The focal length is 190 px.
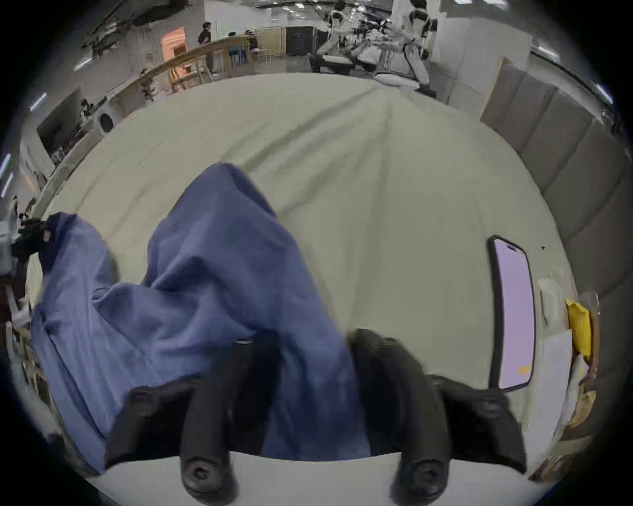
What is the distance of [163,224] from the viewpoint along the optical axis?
0.176m

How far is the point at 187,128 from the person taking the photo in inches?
9.27

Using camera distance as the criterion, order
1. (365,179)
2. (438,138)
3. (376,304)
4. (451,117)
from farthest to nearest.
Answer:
(451,117) > (438,138) > (365,179) > (376,304)

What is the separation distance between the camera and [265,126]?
0.716 feet

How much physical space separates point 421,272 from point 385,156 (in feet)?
0.468

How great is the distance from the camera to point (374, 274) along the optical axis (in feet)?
0.410

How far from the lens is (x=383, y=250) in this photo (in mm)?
134

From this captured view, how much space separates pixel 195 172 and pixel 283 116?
16.3 cm

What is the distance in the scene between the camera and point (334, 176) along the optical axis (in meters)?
0.168

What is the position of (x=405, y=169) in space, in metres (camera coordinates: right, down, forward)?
(0.100, -0.095, 0.183)

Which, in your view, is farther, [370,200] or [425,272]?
[370,200]

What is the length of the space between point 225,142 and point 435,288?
28.4cm

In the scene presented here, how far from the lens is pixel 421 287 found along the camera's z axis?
0.400ft

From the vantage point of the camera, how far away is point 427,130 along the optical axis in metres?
0.253

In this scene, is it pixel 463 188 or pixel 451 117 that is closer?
pixel 463 188

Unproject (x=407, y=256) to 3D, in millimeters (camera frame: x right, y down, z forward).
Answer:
(70, 2, 133)

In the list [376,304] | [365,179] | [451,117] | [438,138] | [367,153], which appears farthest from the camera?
[451,117]

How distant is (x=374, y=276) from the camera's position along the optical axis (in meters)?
0.125

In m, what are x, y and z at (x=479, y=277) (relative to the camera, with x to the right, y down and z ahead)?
(0.146, 0.022, 0.126)

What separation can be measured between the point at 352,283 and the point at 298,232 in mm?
63

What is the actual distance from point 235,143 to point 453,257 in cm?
27.0

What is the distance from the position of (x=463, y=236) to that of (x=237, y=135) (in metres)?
0.294

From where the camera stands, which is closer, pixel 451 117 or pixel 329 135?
pixel 329 135
